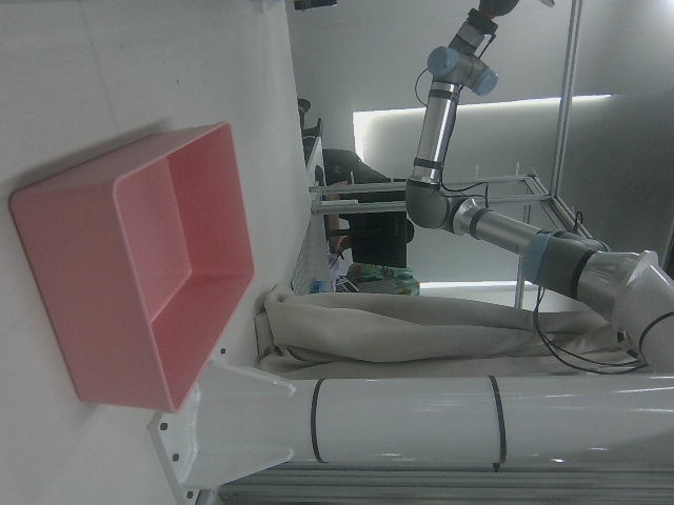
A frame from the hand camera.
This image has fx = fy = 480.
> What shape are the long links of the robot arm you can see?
They are cylindrical, like tubes.
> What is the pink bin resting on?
A pale, whitish flat surface
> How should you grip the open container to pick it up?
Pinch one wall at the rim
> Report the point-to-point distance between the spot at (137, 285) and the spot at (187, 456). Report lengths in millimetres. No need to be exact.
Around 375 mm.
